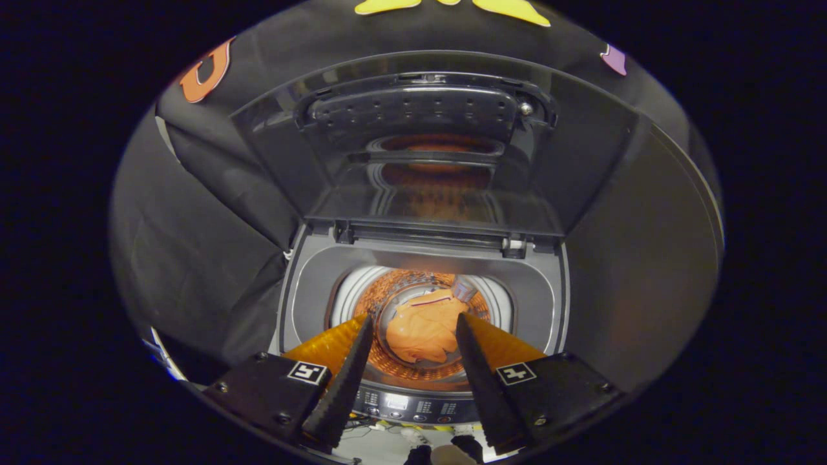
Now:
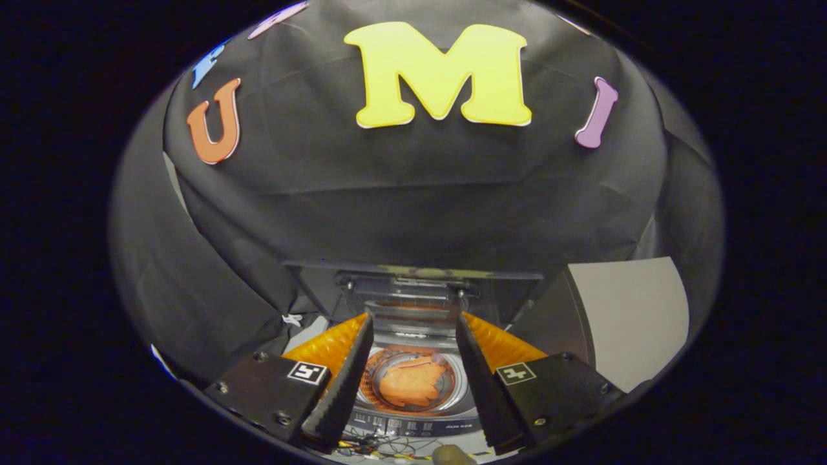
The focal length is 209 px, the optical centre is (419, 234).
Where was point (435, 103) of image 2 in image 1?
out of view
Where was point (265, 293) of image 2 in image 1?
[263, 228]
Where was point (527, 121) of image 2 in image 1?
out of view
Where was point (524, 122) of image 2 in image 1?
out of view
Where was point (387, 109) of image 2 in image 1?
out of view
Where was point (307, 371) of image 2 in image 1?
on the gripper
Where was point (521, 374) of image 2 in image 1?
on the gripper
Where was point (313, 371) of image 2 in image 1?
on the gripper
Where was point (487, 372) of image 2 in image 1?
on the gripper
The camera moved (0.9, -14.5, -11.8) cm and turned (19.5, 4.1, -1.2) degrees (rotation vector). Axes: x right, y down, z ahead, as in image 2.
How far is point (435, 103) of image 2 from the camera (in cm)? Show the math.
Match in image 1: out of view, so can't triangulate
Estimated depth ≈ 32.9 cm
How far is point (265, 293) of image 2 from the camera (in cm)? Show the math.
Match in image 1: (263, 228)
Lens distortion: too large to triangulate
Estimated depth ≈ 79.3 cm
